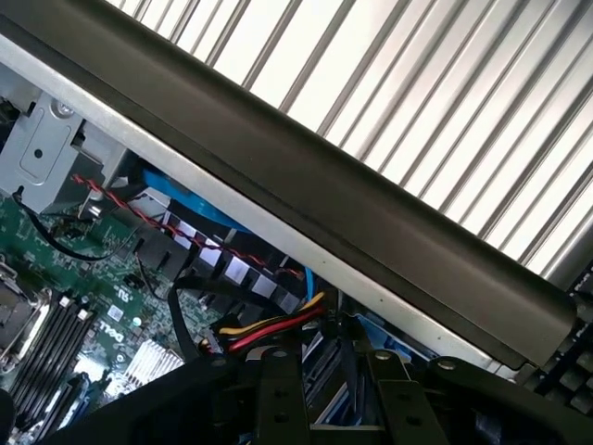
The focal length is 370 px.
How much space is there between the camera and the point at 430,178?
31.3 cm

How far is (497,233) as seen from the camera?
0.31 m

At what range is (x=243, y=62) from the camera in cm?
32.4

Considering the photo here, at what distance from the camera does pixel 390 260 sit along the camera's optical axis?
0.15 m

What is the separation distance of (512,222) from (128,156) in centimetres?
29.8

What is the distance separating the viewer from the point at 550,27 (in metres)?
0.29

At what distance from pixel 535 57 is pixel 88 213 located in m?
0.35

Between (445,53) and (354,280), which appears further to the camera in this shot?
(445,53)

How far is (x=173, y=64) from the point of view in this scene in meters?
0.16

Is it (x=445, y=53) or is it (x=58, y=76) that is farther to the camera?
(x=445, y=53)

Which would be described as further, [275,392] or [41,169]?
[41,169]

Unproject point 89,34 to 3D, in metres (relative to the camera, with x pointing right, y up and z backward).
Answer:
(-0.091, 0.084, -0.158)

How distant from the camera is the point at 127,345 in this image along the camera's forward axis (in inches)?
13.44

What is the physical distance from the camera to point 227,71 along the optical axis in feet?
1.07

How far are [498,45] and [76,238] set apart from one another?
0.41 metres

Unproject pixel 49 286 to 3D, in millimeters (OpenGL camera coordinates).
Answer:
(-236, -58, -345)

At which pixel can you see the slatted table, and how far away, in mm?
(417, 93), 310 mm

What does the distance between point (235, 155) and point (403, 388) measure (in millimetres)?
108
